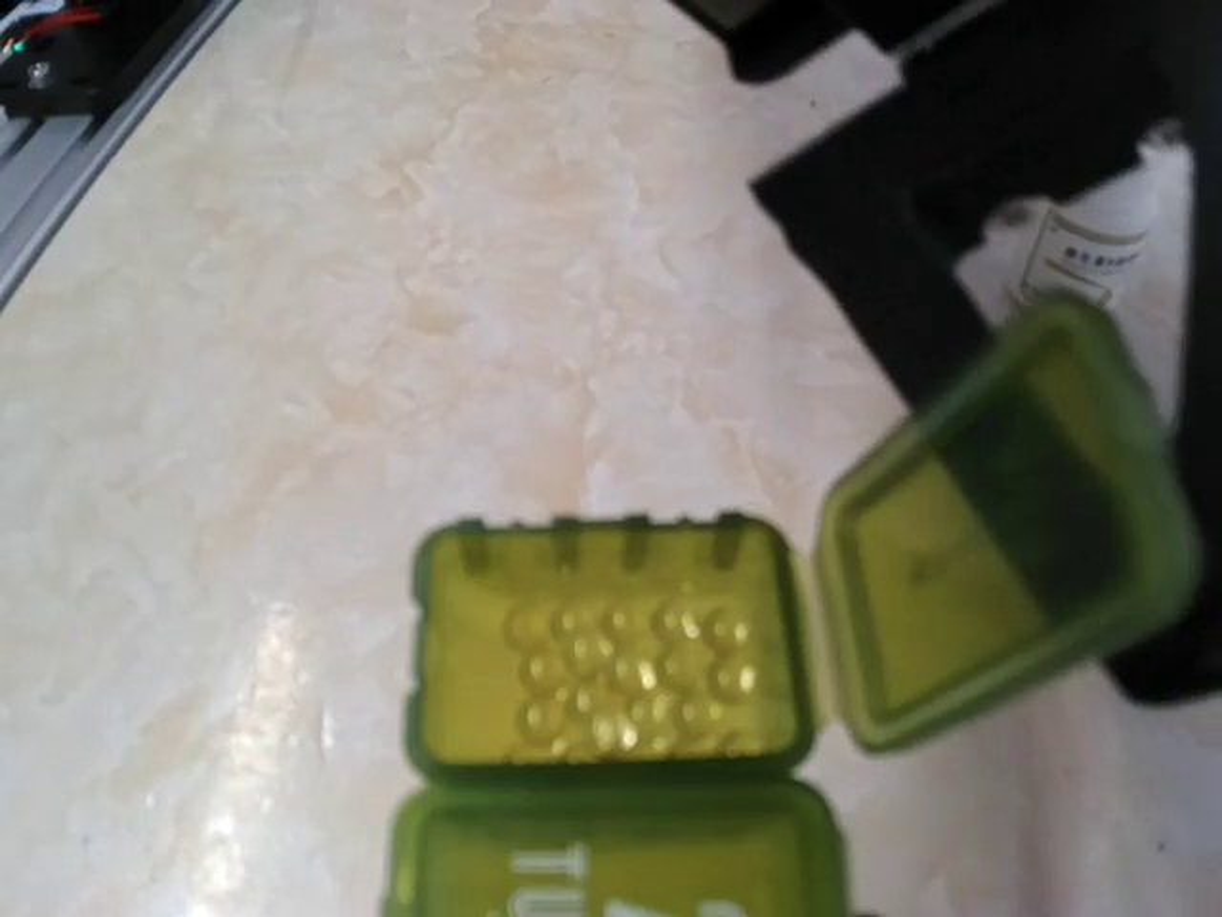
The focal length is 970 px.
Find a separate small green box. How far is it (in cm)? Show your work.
Position in the image: (1007, 543)
Edges: (408, 737), (1163, 454)
Size in the image = √((1163 - 408)² + (737 - 454)²) = 806 px
Real size ≈ 7.0 cm
Depth = focal length × real size / size in the image = 970 × 7.0 / 806 = 8.4 cm
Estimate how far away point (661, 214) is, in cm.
29.6
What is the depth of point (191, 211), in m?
0.30
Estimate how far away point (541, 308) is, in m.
0.27
